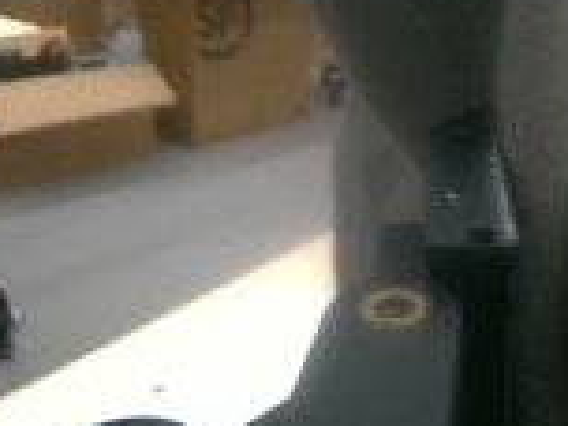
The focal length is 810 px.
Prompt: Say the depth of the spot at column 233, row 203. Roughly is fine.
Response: 2.3 meters

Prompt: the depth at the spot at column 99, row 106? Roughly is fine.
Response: 2.3 meters

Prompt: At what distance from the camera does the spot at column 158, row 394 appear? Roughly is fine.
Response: 0.5 meters

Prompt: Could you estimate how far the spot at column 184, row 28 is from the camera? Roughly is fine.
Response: 2.5 meters

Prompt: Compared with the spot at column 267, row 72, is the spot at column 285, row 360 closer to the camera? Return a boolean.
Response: true

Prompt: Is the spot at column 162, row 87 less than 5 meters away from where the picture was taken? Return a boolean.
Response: true

